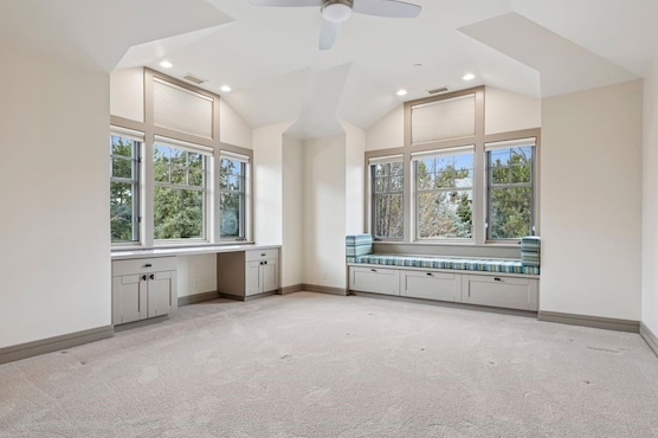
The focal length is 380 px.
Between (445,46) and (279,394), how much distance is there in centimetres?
410

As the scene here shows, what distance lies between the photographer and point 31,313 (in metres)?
3.19

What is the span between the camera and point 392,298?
5858 millimetres

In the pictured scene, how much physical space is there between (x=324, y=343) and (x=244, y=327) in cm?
108

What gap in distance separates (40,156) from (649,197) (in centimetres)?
570

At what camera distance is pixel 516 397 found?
2535 millimetres

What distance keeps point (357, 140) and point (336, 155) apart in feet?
1.74

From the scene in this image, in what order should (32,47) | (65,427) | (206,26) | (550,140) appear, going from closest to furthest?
(65,427) → (32,47) → (206,26) → (550,140)

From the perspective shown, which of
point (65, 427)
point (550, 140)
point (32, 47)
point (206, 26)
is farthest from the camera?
point (550, 140)

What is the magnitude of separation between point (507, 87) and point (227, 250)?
4.45m

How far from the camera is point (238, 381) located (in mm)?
2713

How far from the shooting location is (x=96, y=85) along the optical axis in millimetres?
3713

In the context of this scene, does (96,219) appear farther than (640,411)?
Yes

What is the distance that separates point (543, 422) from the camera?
7.24 feet

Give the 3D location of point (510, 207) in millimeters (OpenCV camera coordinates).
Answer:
(2622, -157, 5590)

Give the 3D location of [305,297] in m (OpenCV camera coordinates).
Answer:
(-0.37, 1.26, 5.99)

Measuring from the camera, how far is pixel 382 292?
5.90 meters

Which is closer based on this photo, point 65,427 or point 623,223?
point 65,427

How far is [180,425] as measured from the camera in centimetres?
209

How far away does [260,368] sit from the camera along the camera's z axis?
9.77ft

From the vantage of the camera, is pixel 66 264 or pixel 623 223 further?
pixel 623 223

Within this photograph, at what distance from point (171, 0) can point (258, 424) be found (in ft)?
11.4

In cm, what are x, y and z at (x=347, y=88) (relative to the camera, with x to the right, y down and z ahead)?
(26, -187, 553)
